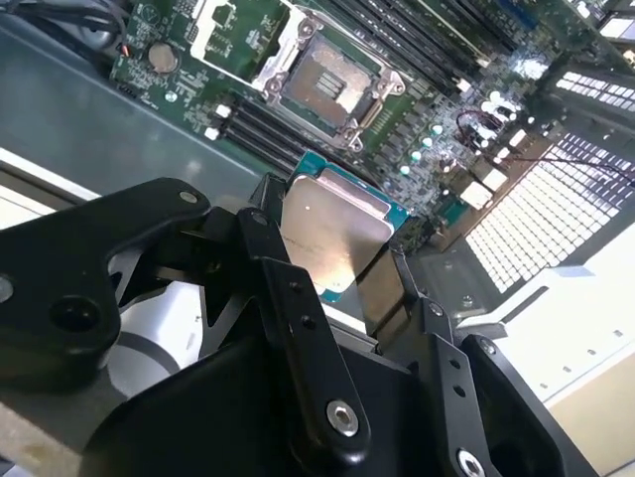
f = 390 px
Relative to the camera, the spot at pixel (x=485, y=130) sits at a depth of 12.7 in.
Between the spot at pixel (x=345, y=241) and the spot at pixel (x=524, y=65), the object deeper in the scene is the spot at pixel (x=524, y=65).
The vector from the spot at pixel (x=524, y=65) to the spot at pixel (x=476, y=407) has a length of 12.0 in.
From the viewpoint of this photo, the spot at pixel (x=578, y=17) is 8.8 in away.
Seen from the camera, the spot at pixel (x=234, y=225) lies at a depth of 4.3 in.
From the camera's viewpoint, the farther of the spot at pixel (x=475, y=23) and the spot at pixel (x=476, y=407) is the spot at pixel (x=475, y=23).
